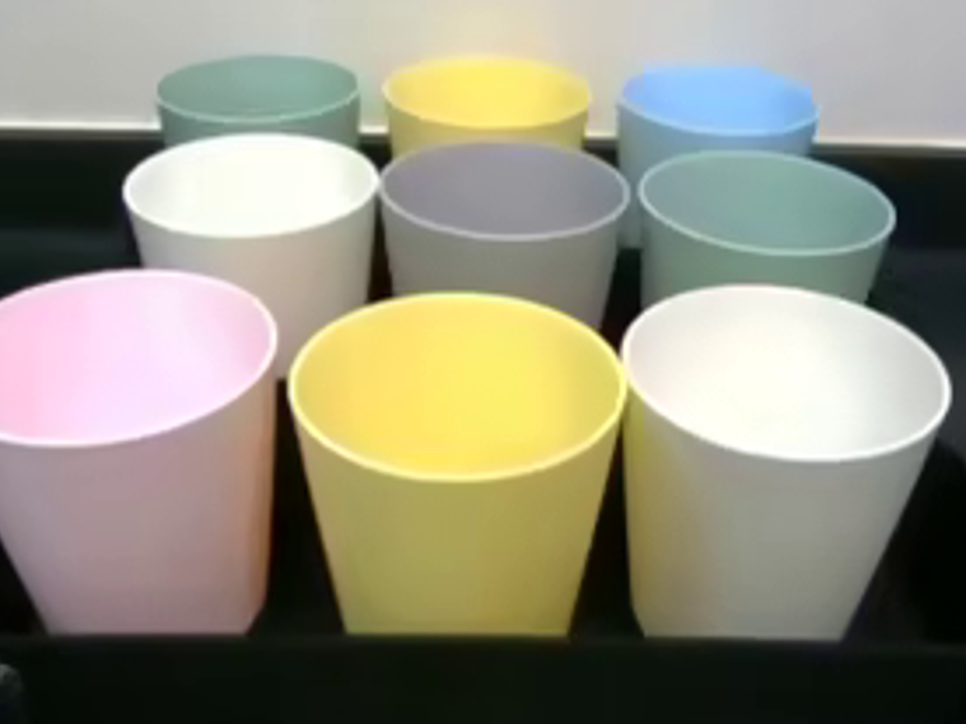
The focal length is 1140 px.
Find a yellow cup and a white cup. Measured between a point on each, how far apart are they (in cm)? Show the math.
Yellow cup: pixel (456, 389), depth ≈ 29.5 cm
White cup: pixel (792, 389), depth ≈ 30.8 cm
Offset across the image ≈ 9.0 cm
Depth offset = 30.8 - 29.5 = 1.3 cm
Total distance = √(offset across the image² + depth offset²) = √(9.0² + 1.3²) = 9.1 cm
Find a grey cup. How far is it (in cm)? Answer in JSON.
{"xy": [505, 208], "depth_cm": 38.2}
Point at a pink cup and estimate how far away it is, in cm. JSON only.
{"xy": [99, 375], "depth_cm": 29.5}
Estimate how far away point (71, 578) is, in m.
0.263
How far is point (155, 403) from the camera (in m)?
0.302
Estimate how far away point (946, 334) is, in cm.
46.8
